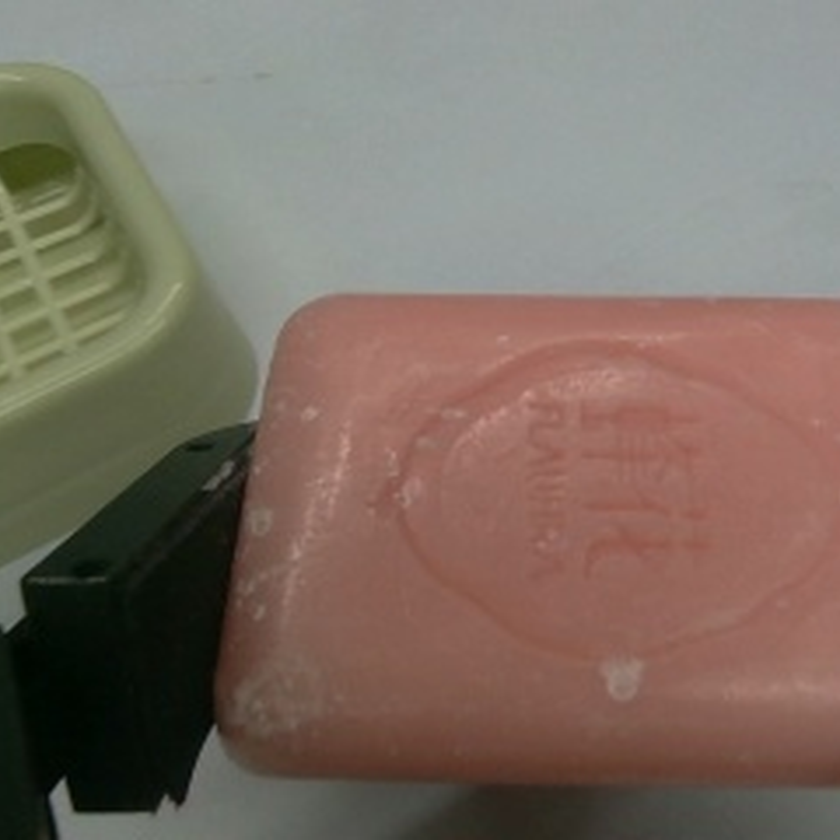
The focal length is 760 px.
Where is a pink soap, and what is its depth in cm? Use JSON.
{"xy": [610, 568], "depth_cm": 6.4}
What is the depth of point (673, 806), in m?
0.116
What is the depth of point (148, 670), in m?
0.062
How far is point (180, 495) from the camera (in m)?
0.072
